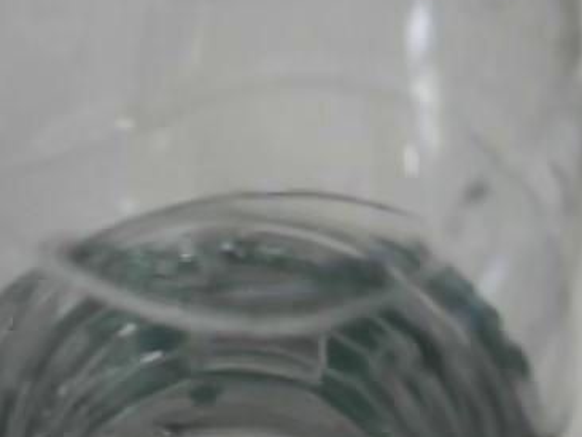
Q1. Please tell me whether pixel (129, 94) or pixel (581, 388) is farther from the camera. Format: JSON
A1. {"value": "pixel (129, 94)"}

Q2. how far away is pixel (347, 7) from the camera in this shot
[cm] Format: JSON
A2. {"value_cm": 37.2}

Q3. Depth check: which is nearer the camera, pixel (81, 194) or pixel (527, 121)? Format: JSON
A3. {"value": "pixel (81, 194)"}

Q4. For this image, is pixel (433, 116) less than 50 centimetres away from the camera? Format: JSON
A4. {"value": true}

